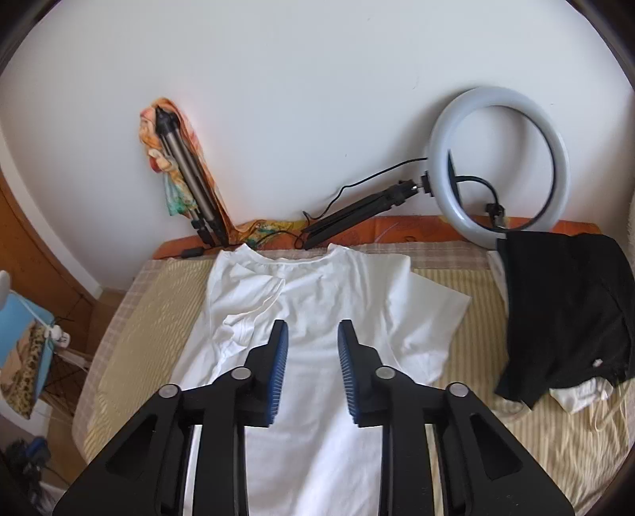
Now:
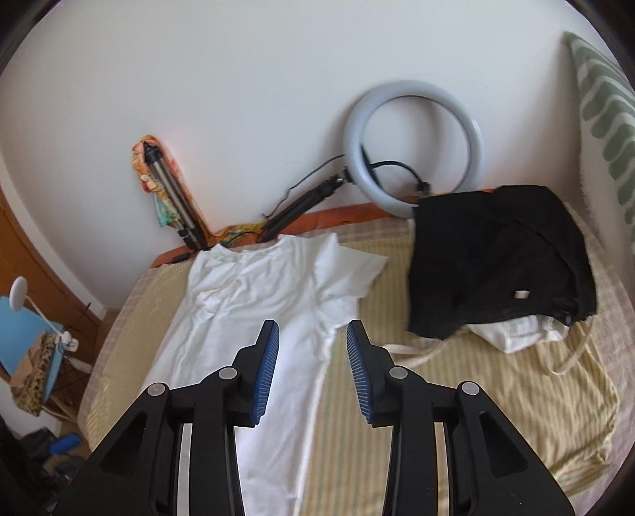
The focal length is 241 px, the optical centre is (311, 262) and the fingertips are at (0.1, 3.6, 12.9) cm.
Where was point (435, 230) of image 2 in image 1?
[529, 277]
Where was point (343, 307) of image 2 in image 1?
[428, 362]
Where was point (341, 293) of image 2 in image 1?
[424, 344]
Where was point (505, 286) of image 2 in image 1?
[589, 355]
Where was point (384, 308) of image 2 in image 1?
[468, 362]
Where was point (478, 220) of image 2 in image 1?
[568, 273]
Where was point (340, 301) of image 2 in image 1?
[426, 356]
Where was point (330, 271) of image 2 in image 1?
[405, 308]
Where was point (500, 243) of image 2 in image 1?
[587, 305]
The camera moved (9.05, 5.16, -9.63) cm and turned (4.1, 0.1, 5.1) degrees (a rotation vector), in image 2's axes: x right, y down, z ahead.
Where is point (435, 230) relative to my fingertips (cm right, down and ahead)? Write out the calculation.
In image 1: (529, 277)
Lens distortion: too large to triangulate
Estimated depth ≈ 28.3 cm
Right of the camera ≈ 16.2 cm
Down from the camera ≈ -4.2 cm
From the fingertips = (right, down, depth) - fingertips = (16.2, -4.2, 28.3) - (0.1, 3.6, 12.9) = (16.1, -7.8, 15.4) cm
Would the fingertips close on that exact spot? no
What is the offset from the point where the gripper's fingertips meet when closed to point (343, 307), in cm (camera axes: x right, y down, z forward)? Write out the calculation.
In image 1: (428, 362)
Lens distortion: too large to triangulate
Estimated depth ≈ 31.6 cm
Right of the camera = (x - centre x) × depth / focal length = (343 - 311) × 31.6 / 241 = 4.2 cm
Down from the camera = (y - centre y) × depth / focal length = (307 - 262) × 31.6 / 241 = 5.9 cm
From the fingertips = (right, down, depth) - fingertips = (4.2, 5.9, 31.6) - (0.1, 3.6, 12.9) = (4.1, 2.3, 18.7) cm
Would the fingertips close on that exact spot? no
